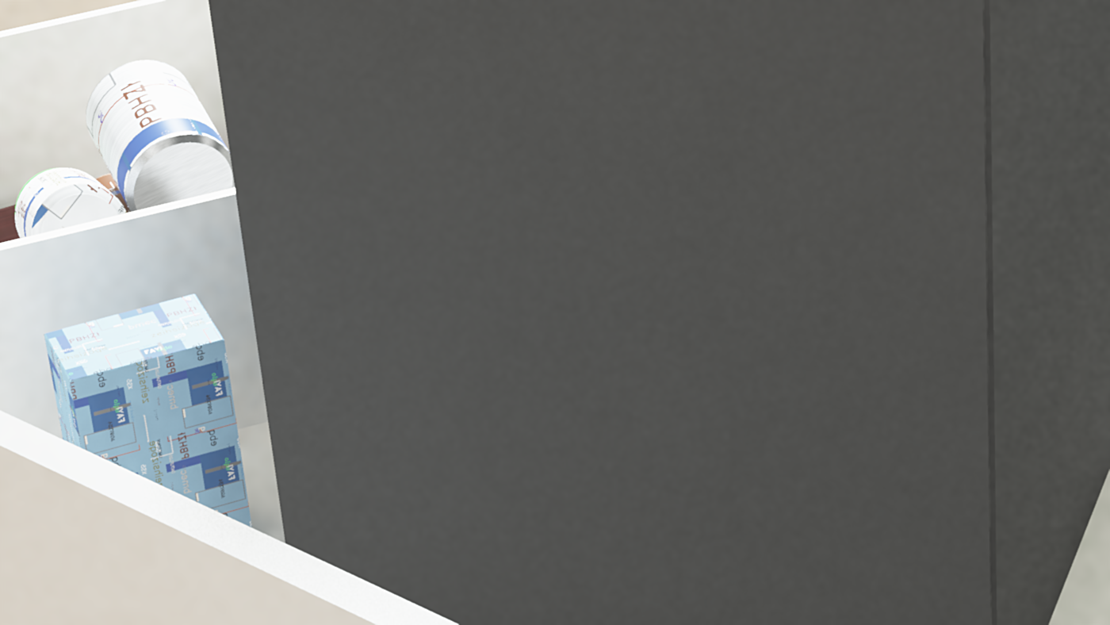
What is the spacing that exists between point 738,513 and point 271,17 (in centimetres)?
36.7

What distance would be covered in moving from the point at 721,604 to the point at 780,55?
0.348m

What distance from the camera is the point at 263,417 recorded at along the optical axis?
2.229 meters

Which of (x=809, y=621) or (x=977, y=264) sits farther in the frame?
(x=809, y=621)

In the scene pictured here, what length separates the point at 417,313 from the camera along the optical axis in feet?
6.117

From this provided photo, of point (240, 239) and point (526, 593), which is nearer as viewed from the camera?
point (526, 593)

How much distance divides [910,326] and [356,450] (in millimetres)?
348

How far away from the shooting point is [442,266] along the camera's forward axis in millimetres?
1842

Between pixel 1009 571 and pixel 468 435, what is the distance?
0.305m

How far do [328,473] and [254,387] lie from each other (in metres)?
0.281

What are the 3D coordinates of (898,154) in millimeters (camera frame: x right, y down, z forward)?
(171, -79, 1707)

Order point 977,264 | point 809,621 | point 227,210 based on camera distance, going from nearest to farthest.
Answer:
point 977,264 → point 809,621 → point 227,210

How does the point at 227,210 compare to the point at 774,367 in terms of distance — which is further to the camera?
the point at 227,210

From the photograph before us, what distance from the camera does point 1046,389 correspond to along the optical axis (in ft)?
6.218

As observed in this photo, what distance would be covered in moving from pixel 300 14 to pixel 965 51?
355mm

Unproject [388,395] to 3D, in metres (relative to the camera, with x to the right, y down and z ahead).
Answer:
(-0.092, 0.046, 1.901)

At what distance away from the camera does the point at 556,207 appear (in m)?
1.796

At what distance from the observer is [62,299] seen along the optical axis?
7.009 feet

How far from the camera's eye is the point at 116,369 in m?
2.000

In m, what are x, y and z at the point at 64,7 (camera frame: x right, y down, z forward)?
(-0.441, -0.274, 3.088)

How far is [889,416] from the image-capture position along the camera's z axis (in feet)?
5.877

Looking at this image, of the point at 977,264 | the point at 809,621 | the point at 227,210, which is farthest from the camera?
the point at 227,210

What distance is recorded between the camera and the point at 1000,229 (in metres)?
1.734
